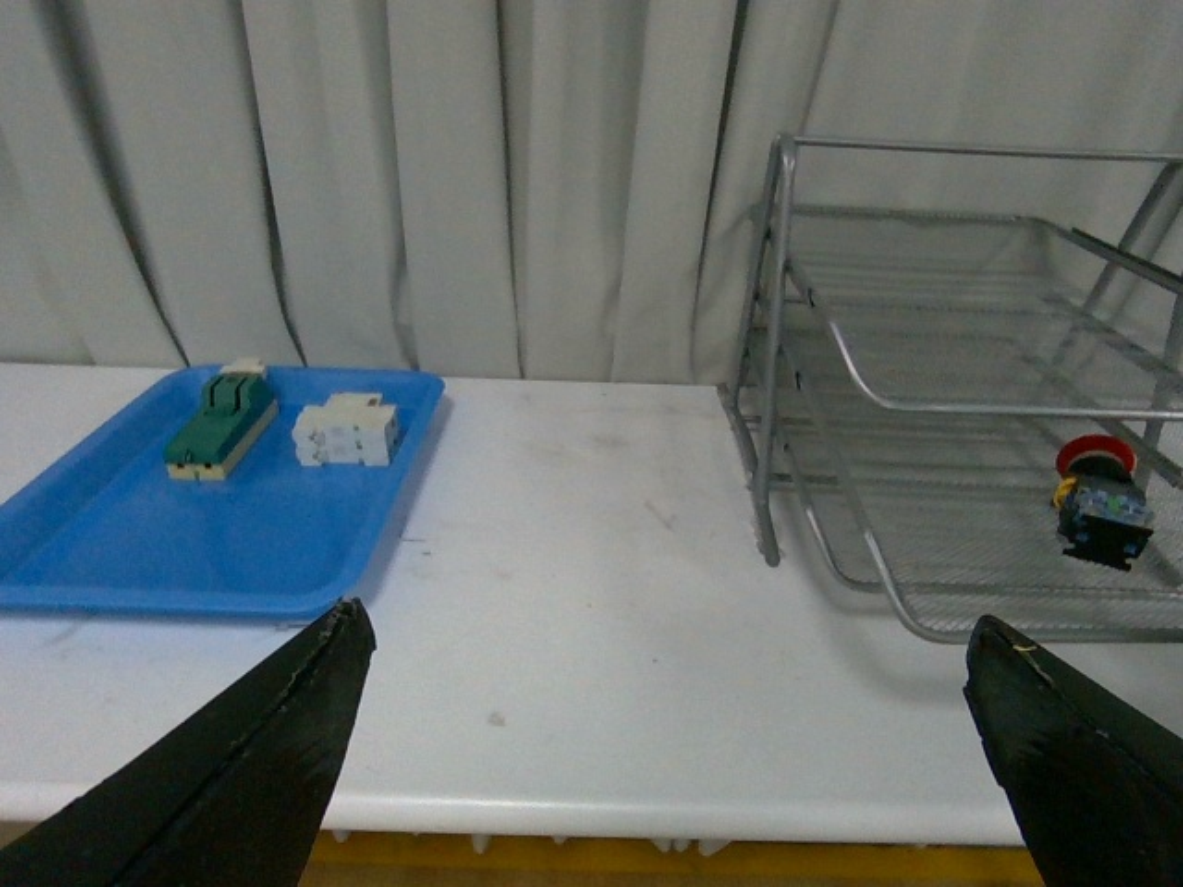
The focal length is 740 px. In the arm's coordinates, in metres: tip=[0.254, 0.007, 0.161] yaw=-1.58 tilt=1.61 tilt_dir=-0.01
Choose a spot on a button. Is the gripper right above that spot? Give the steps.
Button: pixel (1104, 501)
Going straight down, the gripper lands: below the image
Gap right in the image ~ 0.259 m
Gap up in the image ~ 0.240 m
Image right, in the arm's axes = (cos(yaw), sin(yaw)) = (cos(-1.58), sin(-1.58)) = (-0.009, -1.000)
Image up, in the arm's axes = (-sin(yaw), cos(yaw)) = (1.000, -0.009)
Move = gap right * image right + gap up * image up = 0.259 * (-0.009, -1.000) + 0.240 * (1.000, -0.009) = (0.238, -0.261) m
New position = tip + move = (0.254, 0.007) + (0.238, -0.261) = (0.492, -0.254) m
Length of the move = sqrt(0.238**2 + (-0.261)**2) = 0.353 m
Lined up (within 0.02 m)? 0.353 >= 0.02, so no
